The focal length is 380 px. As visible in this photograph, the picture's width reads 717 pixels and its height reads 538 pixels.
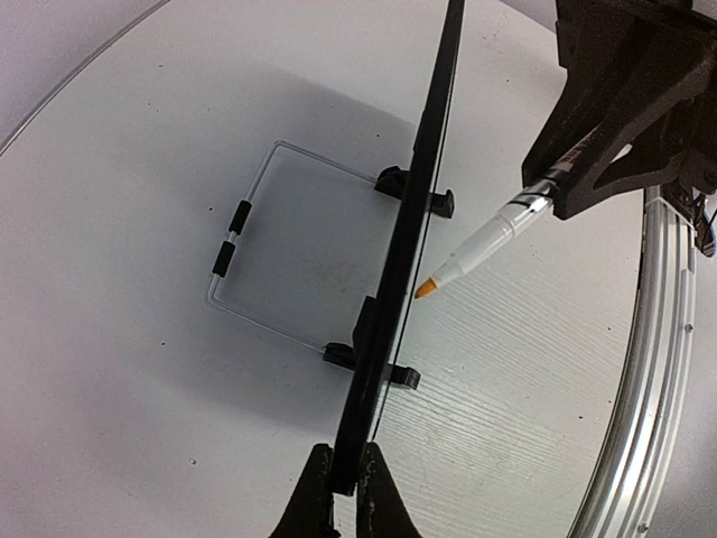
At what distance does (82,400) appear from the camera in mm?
238

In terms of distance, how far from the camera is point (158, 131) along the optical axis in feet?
1.080

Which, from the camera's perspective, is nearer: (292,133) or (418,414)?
(418,414)

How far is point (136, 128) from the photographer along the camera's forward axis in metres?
0.327

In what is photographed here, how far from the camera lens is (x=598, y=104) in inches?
4.07

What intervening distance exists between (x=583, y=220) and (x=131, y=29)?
23.82 inches

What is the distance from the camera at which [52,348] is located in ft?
0.808

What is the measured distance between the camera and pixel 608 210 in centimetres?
38.9

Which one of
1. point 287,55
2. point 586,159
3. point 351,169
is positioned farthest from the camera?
point 287,55

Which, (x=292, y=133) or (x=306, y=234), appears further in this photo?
(x=292, y=133)

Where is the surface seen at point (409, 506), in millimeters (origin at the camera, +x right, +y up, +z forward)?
(47, -189, 252)

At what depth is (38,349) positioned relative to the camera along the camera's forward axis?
0.798ft

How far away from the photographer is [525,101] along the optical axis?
42.8 cm

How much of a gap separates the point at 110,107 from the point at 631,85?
436mm

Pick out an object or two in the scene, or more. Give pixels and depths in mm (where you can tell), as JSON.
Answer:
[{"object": "white marker", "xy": [493, 238], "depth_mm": 106}, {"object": "wire stand", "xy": [241, 224]}]

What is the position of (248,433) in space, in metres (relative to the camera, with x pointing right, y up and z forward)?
(-0.074, -0.126, 0.255)

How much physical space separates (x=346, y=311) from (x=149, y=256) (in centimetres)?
17.0

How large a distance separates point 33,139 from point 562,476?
2.098ft
